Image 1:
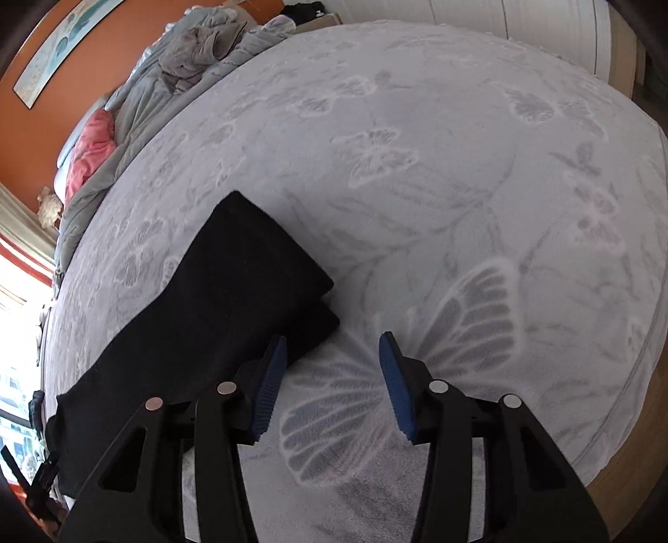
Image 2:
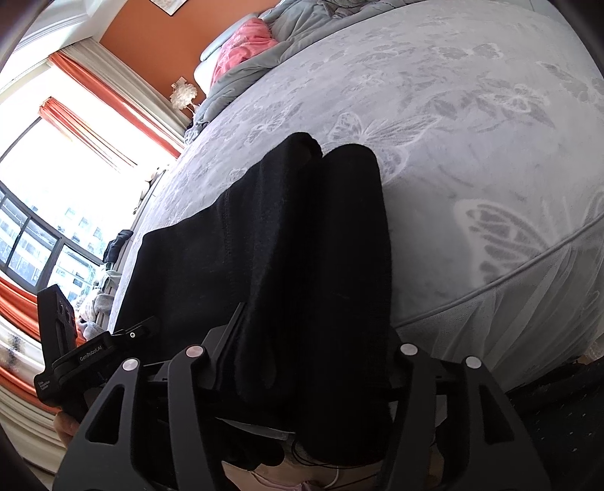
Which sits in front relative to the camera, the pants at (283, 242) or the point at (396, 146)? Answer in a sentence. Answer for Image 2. When the pants at (283, 242) and the point at (396, 146) are compared by distance to the camera, the closer is the pants at (283, 242).
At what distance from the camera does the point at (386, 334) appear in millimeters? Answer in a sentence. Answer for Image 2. The estimated depth of the point at (386, 334) from the camera is 81 millimeters.
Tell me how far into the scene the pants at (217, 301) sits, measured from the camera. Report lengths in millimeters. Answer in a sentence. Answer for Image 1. The distance between the lens and the pants at (217, 301) is 158 millimeters.
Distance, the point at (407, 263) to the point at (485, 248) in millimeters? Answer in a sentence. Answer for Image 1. Between the point at (407, 263) and the point at (485, 248), the distance is 46 millimeters.
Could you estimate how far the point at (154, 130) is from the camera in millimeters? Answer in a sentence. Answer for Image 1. The point at (154, 130) appears at a camera distance of 753 millimeters.
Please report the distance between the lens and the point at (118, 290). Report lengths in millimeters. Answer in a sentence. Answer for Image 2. Relative to the camera, the point at (118, 290) sits at a depth of 550 millimeters.
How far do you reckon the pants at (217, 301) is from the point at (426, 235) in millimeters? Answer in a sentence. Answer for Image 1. The straight-line distance between the pants at (217, 301) and the point at (426, 235) is 137 millimeters.
